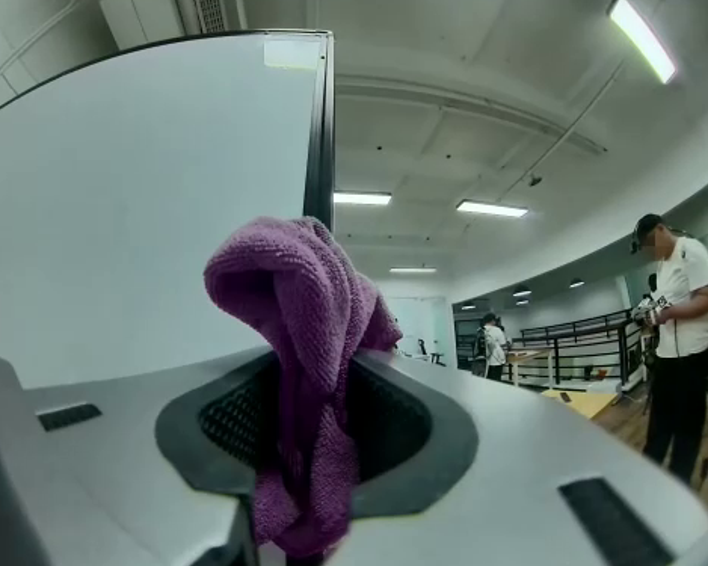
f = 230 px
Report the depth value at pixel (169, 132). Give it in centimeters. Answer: 13.9 cm
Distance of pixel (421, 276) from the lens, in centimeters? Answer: 519.5 cm
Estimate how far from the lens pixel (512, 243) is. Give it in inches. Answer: 161.6 in
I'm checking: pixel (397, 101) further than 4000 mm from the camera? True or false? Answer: false
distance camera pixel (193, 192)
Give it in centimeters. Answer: 13.8 cm
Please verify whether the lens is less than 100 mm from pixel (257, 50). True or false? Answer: false
